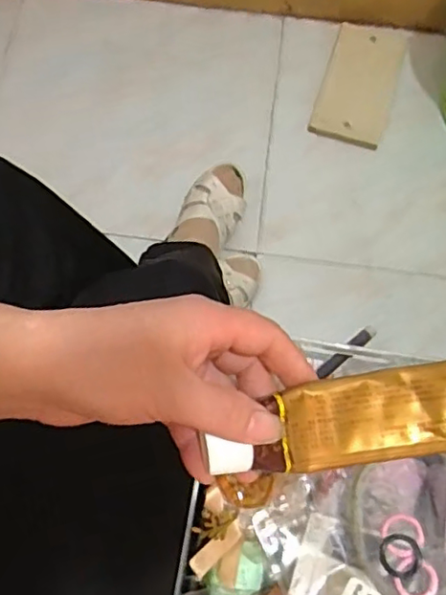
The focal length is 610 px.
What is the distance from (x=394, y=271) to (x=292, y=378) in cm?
71.0

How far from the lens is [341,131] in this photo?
1.069 metres

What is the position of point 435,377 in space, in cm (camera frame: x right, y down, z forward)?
(10.8, 4.1, 31.3)

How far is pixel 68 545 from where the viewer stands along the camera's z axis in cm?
34.6

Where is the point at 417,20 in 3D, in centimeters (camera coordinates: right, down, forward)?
(36.1, -51.4, 113.5)

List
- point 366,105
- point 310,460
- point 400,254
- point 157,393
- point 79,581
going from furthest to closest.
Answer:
point 366,105 > point 400,254 > point 79,581 > point 310,460 > point 157,393

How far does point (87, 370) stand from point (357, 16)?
3.641ft

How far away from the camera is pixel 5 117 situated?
1043 mm

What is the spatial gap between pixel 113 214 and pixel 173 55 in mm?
356

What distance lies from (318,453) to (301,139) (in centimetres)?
84.8

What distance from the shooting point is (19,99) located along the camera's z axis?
1.064 m

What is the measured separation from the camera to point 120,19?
44.59 inches

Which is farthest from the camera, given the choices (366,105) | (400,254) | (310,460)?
(366,105)

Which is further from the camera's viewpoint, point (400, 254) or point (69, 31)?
point (69, 31)

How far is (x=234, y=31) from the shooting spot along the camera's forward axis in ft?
3.838

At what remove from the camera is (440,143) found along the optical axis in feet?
3.483

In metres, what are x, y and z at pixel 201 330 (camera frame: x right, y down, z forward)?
(-0.010, 0.015, 0.276)

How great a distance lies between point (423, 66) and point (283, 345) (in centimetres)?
100.1

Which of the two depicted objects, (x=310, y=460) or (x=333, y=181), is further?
(x=333, y=181)

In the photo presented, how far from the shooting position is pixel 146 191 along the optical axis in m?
1.013

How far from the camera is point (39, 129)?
1.037 m

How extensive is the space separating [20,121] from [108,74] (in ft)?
0.596
